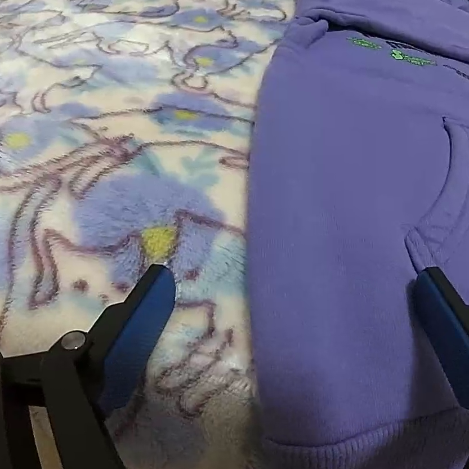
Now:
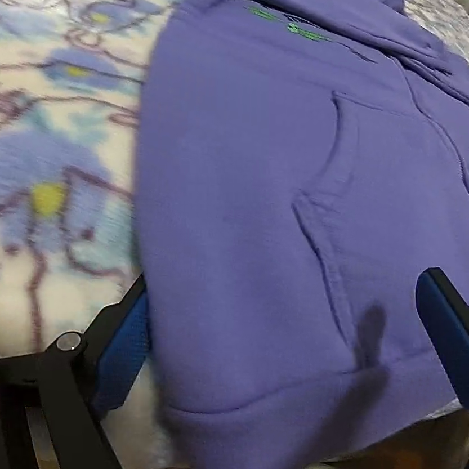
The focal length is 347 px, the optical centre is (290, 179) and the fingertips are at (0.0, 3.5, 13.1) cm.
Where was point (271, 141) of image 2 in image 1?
[382, 176]
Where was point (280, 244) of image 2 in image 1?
[390, 280]
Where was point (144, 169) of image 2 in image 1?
[255, 208]
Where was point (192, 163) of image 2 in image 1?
[303, 202]
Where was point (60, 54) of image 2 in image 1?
[166, 99]
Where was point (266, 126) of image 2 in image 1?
[376, 160]
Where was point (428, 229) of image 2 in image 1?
out of view
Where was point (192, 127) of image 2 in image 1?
[301, 165]
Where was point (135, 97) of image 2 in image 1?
[245, 137]
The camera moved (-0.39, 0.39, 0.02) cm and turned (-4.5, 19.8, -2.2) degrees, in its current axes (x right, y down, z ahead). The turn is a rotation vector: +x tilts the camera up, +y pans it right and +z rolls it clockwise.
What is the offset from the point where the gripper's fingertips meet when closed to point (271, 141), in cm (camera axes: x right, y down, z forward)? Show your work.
In image 1: (382, 176)
Lens distortion: too large to triangulate
Depth ~ 16.9 cm
Right of the camera = (x - centre x) * depth / focal length = (271 - 290) * 16.9 / 347 = -0.9 cm
Down from the camera = (y - centre y) * depth / focal length = (141 - 179) * 16.9 / 347 = -1.9 cm
From the fingertips = (right, down, depth) - fingertips = (-0.9, -1.9, 16.9) - (0.0, 3.5, 13.1) = (-0.9, -5.4, 3.8) cm
Between the fingers? no
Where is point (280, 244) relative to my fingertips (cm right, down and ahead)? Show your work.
In image 1: (390, 280)
Lens distortion: too large to triangulate
Depth ~ 12.8 cm
Right of the camera = (x - centre x) * depth / focal length = (280 - 290) * 12.8 / 347 = -0.4 cm
Down from the camera = (y - centre y) * depth / focal length = (244 - 179) * 12.8 / 347 = 2.4 cm
From the fingertips = (right, down, depth) - fingertips = (-0.4, 2.4, 12.8) - (0.0, 3.5, 13.1) = (-0.4, -1.1, -0.3) cm
Between the fingers? maybe
